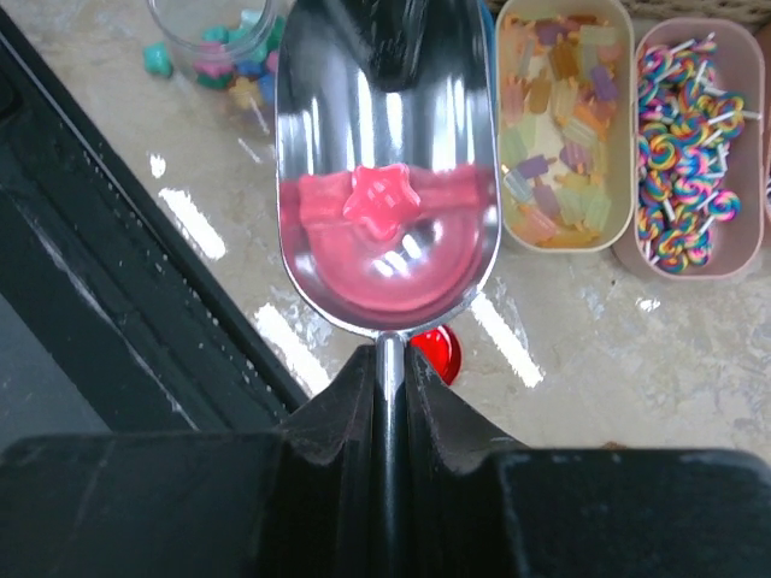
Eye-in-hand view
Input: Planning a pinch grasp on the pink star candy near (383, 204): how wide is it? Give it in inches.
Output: 0.8 inches
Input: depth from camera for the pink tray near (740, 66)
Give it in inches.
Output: 14.1 inches
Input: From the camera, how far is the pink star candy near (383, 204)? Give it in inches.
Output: 5.1 inches
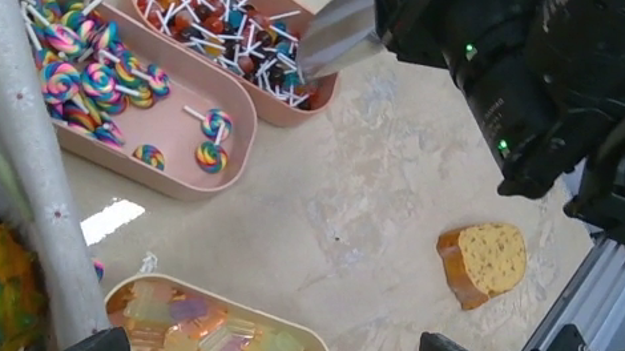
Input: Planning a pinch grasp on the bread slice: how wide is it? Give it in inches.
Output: 3.1 inches
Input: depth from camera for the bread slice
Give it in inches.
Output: 22.2 inches
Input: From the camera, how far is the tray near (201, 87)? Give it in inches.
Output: 16.5 inches
